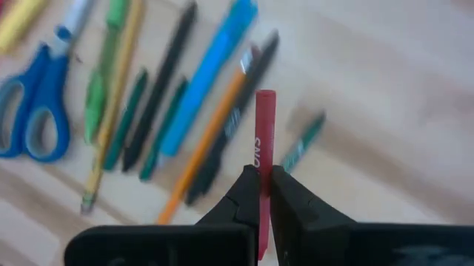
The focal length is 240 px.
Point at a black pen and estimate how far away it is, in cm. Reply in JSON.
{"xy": [206, 176], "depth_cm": 18.3}
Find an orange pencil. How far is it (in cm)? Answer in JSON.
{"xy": [212, 129], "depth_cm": 18.3}
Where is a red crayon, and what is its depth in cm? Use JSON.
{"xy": [265, 108], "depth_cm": 9.3}
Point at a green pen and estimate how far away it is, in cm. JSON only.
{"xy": [98, 88], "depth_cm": 19.3}
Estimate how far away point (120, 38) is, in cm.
19.4
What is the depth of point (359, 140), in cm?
17.4
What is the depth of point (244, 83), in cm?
17.9
